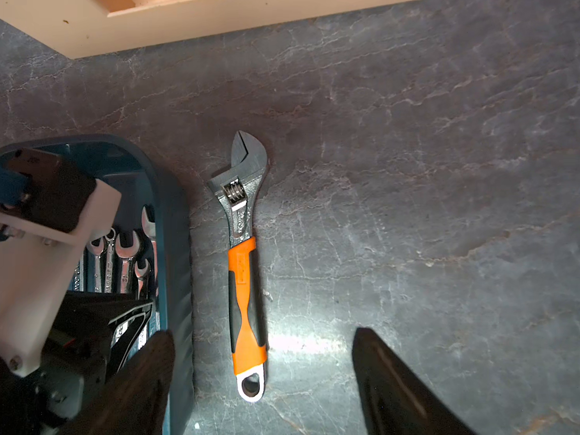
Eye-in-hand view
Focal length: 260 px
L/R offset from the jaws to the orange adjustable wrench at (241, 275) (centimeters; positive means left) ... 1.6
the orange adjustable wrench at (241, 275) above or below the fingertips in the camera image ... above
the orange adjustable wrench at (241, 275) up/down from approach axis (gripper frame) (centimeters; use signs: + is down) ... 5.8
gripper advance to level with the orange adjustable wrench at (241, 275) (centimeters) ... 10.0
